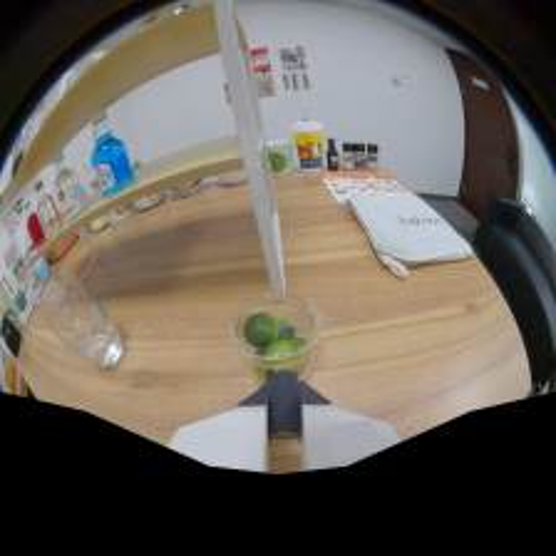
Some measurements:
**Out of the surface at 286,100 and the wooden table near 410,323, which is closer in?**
The wooden table near 410,323.

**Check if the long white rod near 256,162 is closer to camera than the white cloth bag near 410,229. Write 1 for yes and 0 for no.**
1

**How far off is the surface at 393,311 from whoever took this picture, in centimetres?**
Approximately 21.0 centimetres.

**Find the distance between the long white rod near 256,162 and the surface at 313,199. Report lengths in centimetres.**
Approximately 30.9 centimetres.

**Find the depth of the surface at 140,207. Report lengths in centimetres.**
Approximately 52.8 centimetres.

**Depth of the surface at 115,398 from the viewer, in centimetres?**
Approximately 16.4 centimetres.

